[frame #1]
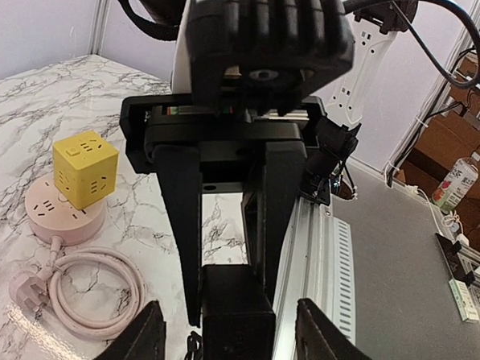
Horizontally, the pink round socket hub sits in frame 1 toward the left.
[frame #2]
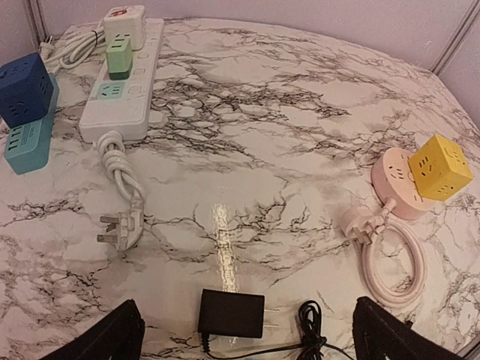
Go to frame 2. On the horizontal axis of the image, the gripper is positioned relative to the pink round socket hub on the left.
